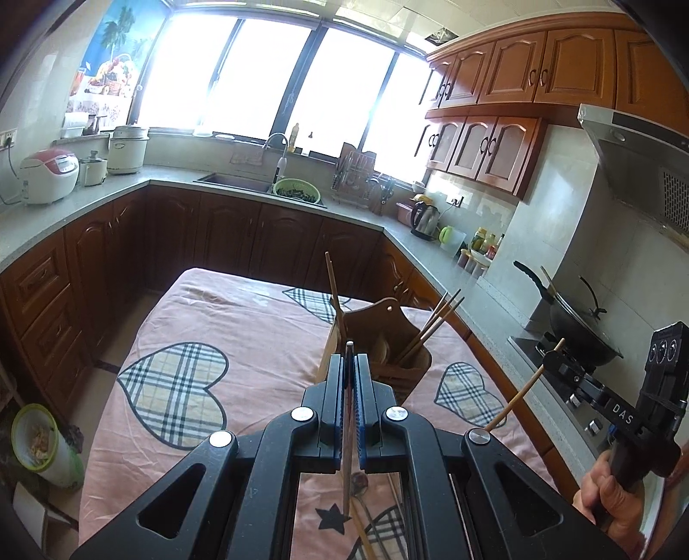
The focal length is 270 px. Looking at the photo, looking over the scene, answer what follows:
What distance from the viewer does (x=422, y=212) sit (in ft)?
5.911

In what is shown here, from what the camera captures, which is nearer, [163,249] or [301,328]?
[301,328]

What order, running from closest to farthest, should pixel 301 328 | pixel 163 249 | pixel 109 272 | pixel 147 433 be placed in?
pixel 147 433 → pixel 301 328 → pixel 109 272 → pixel 163 249

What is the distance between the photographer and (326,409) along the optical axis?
0.266ft

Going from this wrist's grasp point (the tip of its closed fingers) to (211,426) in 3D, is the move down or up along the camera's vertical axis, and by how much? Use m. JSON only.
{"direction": "down", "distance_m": 0.153}

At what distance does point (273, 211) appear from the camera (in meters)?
1.277

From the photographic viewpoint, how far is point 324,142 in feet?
5.712

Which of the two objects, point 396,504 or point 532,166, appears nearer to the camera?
point 396,504

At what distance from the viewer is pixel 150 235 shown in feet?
3.887

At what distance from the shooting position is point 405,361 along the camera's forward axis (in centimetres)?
36.5

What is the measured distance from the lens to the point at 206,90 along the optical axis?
1.395m

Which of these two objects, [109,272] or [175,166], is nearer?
[109,272]

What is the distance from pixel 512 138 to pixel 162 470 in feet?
5.414

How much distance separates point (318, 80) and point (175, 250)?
148.4cm

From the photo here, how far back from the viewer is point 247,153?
5.237ft

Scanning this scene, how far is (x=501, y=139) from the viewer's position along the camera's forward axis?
1.107m

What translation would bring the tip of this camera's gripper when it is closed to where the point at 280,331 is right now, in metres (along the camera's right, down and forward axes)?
(-0.127, 0.056, 0.410)

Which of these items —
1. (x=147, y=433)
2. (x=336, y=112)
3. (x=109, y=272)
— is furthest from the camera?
(x=336, y=112)

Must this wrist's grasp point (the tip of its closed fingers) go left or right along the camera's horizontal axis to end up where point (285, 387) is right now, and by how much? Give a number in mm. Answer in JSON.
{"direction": "left", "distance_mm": 94}

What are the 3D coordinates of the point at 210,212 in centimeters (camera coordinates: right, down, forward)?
(-66.1, -37.6, 121.4)

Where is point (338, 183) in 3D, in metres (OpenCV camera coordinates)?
(-0.033, -0.723, 1.802)

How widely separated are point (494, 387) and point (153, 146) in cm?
229.3

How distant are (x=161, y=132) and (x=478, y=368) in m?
2.268

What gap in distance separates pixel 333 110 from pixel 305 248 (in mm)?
1094

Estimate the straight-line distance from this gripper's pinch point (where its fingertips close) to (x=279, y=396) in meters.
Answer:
0.314

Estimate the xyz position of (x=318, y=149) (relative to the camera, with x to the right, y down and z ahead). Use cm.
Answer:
(-17.7, -97.8, 175.3)

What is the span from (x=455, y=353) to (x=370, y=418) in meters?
0.653
